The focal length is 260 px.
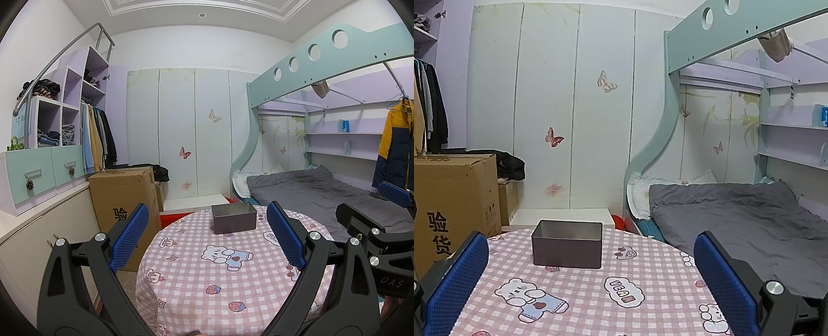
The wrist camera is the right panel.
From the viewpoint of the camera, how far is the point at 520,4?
145.2 cm

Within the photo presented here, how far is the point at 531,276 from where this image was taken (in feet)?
1.469

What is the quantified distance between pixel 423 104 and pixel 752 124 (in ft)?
7.677

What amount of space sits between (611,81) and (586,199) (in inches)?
32.62

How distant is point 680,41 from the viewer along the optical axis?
4.697ft

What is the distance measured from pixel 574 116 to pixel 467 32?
3.186ft

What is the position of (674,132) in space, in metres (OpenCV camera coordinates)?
(0.383, -0.250, 1.810)

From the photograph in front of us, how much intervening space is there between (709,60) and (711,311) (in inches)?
53.01

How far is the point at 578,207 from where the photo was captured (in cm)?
177.9

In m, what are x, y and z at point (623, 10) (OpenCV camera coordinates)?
(0.044, -1.109, 1.605)

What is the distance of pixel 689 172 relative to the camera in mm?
1883

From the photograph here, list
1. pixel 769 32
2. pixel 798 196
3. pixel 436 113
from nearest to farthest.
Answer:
pixel 769 32 → pixel 436 113 → pixel 798 196

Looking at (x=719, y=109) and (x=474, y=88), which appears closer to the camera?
(x=474, y=88)

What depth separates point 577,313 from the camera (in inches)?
14.19

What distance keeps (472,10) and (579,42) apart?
813 mm

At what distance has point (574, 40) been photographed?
1575mm

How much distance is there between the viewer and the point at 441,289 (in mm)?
62

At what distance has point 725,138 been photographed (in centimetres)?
189.6

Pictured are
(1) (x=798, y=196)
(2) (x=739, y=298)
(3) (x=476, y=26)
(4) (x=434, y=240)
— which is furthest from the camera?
(1) (x=798, y=196)

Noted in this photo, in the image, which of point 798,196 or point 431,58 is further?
point 798,196

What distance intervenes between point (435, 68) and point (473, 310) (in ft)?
5.475

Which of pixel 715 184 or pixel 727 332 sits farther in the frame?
pixel 715 184

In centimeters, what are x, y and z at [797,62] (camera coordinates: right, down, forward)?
(131.9, -73.7, 145.5)
